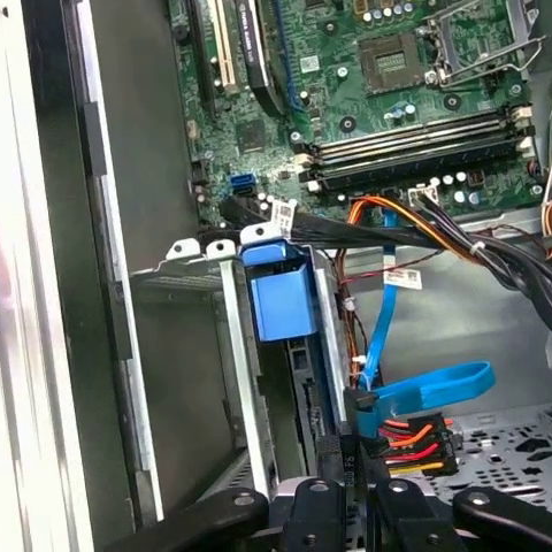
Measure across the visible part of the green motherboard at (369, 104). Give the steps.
Real size ~ 25.0 cm
Endpoints: (184, 113), (528, 97)
Size in pixels = sqrt((528 - 184)**2 + (113 - 97)**2) = 344 px
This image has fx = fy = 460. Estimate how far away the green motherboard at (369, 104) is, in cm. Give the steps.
Depth = focal length * real size / size in pixels = 460 * 25.0 / 344 = 33.4 cm
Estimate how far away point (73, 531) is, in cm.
36.2
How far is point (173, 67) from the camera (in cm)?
34.5
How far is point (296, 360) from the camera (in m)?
0.192
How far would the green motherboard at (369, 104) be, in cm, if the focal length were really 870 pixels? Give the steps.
Depth = focal length * real size / size in pixels = 870 * 25.0 / 344 = 63.2 cm
